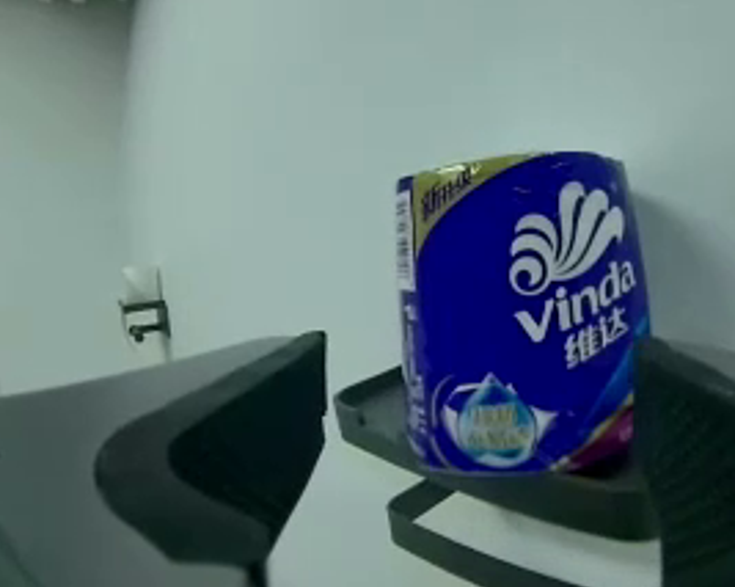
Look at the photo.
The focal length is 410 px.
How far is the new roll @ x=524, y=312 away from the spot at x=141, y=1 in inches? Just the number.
84.4
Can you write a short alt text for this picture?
A gripper reaches toward a blue Vinda package sitting on a dark holder against a pale wall.
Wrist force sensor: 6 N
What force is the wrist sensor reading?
6 N
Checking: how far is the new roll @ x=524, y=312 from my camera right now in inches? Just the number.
4.9
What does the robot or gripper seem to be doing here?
It seems to be placing a wrapped roll on a dark wall-mounted holder, or picking it up from there.
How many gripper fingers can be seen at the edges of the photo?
Two gripper fingers can be seen.
